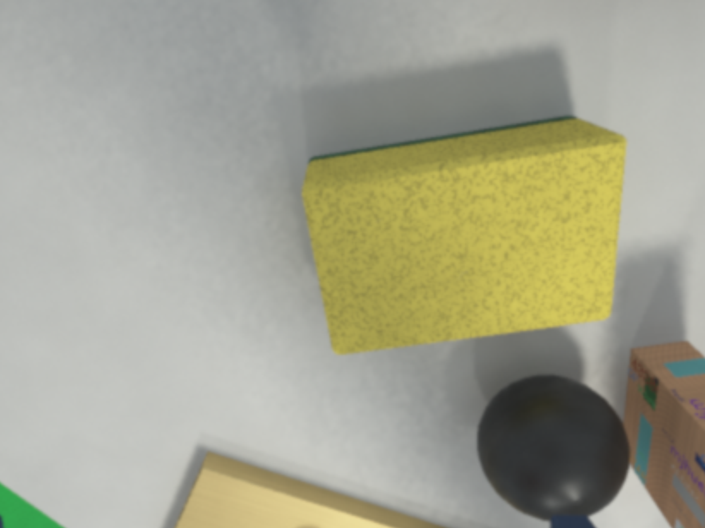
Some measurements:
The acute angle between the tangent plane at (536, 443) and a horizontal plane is 52°.
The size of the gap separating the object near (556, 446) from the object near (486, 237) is 3.2 cm.
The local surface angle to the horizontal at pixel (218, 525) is 0°.
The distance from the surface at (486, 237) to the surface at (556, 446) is 8.1 cm.
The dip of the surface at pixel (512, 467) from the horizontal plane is 51°.
